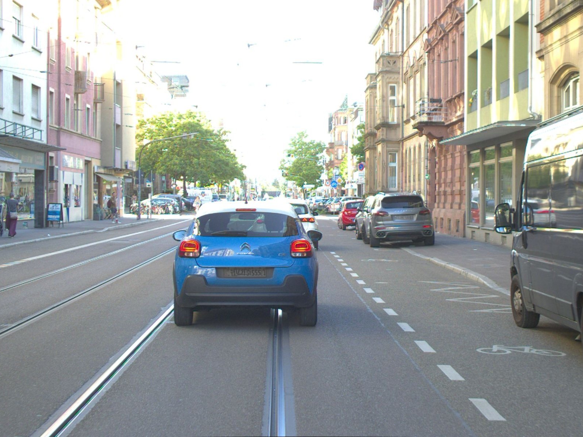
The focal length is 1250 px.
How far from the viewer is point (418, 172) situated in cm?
6678

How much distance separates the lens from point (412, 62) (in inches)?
2669

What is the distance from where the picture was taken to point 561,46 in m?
26.3

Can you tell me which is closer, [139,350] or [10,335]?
[139,350]

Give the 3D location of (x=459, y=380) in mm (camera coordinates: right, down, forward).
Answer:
(1456, 1393, 10832)

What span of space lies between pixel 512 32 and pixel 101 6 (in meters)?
41.3

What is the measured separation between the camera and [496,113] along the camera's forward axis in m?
39.9

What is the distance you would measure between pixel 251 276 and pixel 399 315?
322cm

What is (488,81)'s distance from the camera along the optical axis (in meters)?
40.9

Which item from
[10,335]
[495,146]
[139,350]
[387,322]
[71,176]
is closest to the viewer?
[139,350]

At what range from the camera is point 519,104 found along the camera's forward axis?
35.9m

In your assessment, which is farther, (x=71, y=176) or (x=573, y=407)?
(x=71, y=176)

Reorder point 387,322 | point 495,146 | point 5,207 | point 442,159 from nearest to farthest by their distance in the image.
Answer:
point 387,322
point 495,146
point 5,207
point 442,159

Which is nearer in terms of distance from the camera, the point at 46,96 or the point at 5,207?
the point at 5,207

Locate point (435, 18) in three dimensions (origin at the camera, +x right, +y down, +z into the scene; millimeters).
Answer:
(6765, -9335, 58480)

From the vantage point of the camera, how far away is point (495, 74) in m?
40.8

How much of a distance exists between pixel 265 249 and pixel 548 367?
12.0ft

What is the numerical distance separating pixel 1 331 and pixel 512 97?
26.2m

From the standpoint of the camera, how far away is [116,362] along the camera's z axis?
1160 cm

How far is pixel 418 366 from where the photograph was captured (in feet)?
37.8

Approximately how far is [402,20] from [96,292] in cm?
5647

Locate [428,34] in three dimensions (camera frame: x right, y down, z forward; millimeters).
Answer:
(6841, -9167, 62399)

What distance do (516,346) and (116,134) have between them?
6677cm
